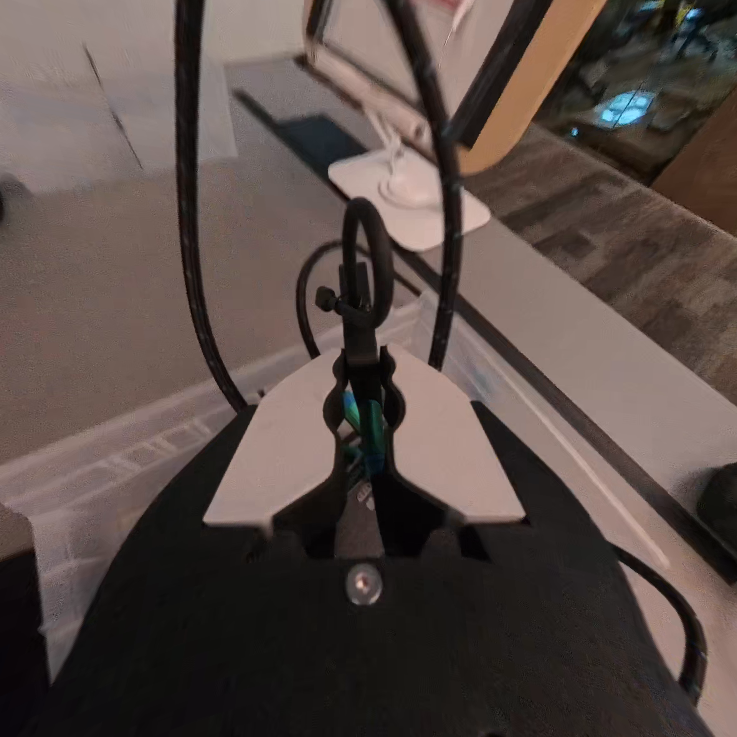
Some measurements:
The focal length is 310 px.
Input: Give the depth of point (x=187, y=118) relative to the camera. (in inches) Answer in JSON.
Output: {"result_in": 3.7}
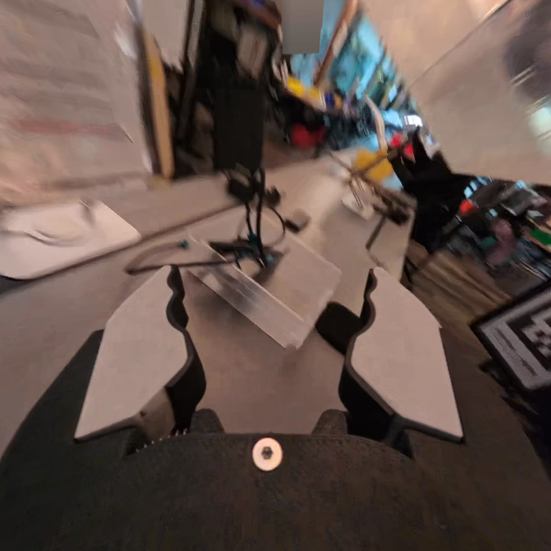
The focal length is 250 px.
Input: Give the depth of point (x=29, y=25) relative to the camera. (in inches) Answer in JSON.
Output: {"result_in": 10.9}
